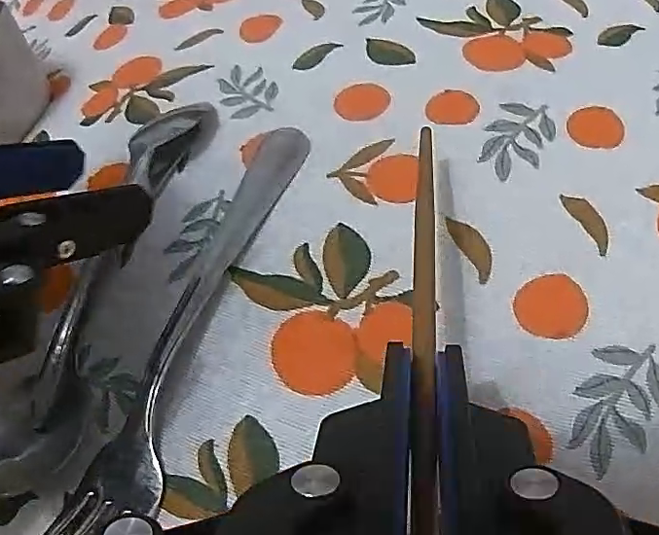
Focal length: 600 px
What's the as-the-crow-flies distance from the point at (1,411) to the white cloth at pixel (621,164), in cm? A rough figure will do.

22 centimetres

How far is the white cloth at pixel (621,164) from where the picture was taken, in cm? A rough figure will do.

18 centimetres

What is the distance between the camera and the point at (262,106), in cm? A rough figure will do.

23 centimetres

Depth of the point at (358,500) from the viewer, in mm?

83 millimetres

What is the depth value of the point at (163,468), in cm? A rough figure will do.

16 centimetres

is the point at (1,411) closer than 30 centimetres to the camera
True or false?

true

